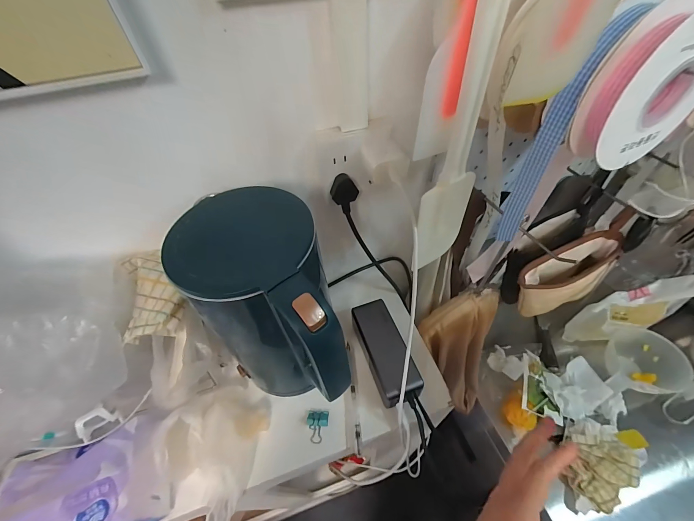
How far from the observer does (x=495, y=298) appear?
0.512 metres

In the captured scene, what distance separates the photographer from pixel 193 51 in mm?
248

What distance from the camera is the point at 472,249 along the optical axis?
0.449m

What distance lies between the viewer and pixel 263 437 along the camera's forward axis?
14.68 inches

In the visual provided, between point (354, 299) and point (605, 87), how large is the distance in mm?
384

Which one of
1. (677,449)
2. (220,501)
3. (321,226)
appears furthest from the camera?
(677,449)

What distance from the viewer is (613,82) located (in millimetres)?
193

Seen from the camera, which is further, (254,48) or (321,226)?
(321,226)

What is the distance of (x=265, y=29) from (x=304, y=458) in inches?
17.83

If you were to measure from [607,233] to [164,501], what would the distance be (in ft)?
2.096

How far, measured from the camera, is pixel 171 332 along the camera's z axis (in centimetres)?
33.8

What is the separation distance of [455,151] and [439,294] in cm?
30.6

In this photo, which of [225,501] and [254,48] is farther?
[225,501]

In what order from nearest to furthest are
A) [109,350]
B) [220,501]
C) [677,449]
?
1. [109,350]
2. [220,501]
3. [677,449]

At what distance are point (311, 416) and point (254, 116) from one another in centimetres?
35.7

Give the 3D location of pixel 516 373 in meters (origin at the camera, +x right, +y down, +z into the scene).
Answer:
(0.338, 0.225, 0.585)

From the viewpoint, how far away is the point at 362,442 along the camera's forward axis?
14.08 inches

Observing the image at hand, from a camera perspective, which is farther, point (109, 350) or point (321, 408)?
point (321, 408)

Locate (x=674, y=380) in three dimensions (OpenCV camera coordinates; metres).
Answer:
(0.640, 0.234, 0.575)

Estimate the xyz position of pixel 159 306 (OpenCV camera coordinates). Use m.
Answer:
(-0.200, 0.049, 0.315)

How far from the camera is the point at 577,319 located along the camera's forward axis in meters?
0.645

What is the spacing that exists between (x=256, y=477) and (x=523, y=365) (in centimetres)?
52.3

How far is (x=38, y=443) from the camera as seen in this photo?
1.115 feet
